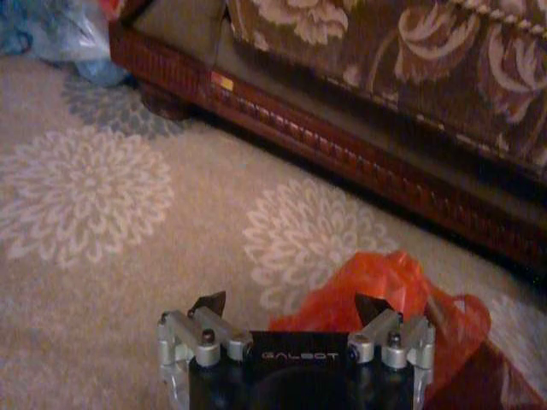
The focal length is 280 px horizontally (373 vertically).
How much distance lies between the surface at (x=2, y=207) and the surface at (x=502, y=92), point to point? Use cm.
92.3
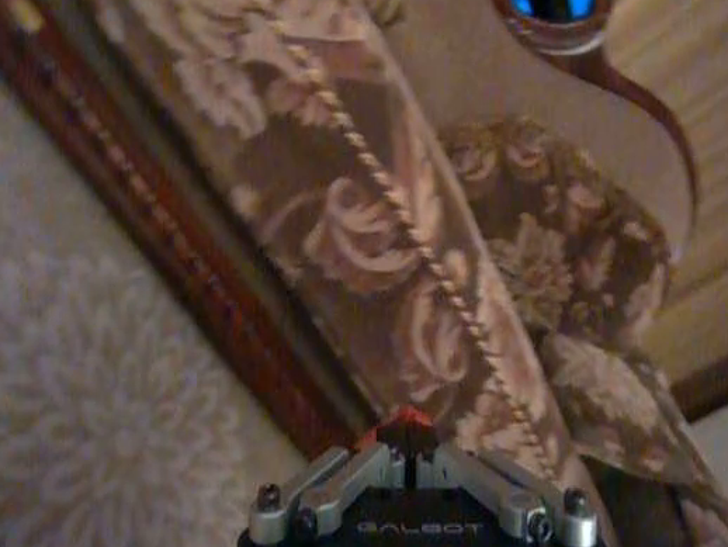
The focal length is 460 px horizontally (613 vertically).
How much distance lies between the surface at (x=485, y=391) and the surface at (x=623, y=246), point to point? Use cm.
92.3
